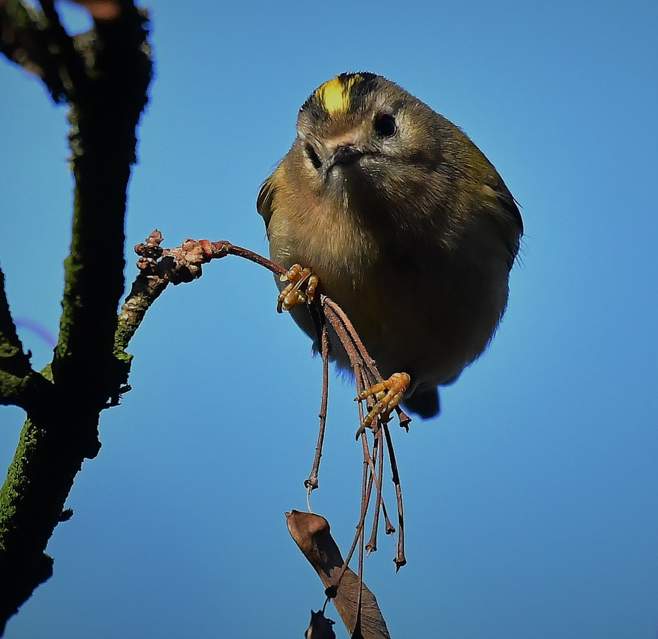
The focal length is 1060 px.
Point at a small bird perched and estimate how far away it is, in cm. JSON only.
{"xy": [396, 230], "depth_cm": 18.8}
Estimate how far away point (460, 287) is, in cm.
19.6
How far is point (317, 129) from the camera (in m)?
0.19
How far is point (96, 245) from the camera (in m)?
0.12
